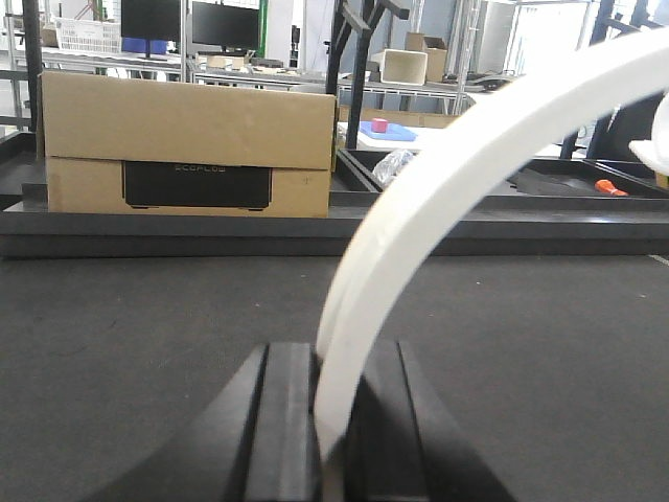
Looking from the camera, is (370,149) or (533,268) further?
(370,149)

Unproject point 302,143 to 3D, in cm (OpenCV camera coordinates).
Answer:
(-3.6, -14.4, 88.2)

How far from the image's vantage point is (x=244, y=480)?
72 mm

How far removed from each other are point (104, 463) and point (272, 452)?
0.48m

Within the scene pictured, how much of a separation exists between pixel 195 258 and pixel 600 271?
2.499ft

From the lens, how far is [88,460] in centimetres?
47.5

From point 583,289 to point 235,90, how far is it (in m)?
0.69

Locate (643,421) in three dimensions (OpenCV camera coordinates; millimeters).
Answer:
(371, 225, 603)

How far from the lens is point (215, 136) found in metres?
0.84

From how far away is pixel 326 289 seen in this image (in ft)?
2.73

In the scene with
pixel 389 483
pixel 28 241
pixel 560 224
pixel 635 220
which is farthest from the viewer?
pixel 635 220

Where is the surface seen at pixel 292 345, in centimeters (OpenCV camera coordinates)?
(-0.7, 2.4, 10.6)

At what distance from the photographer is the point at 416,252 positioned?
3.21 inches

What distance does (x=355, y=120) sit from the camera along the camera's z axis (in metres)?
1.87

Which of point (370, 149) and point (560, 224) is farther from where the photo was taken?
point (370, 149)

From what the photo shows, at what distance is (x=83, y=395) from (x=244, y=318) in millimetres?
229

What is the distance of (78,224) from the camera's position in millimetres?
806

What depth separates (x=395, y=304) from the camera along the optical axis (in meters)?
0.81

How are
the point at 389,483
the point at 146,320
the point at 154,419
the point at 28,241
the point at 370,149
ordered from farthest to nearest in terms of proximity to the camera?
the point at 370,149
the point at 28,241
the point at 146,320
the point at 154,419
the point at 389,483

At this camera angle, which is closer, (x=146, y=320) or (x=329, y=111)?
(x=146, y=320)

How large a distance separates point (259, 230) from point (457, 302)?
1.145ft

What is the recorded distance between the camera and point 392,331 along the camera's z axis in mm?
733

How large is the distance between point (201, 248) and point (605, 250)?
820 millimetres
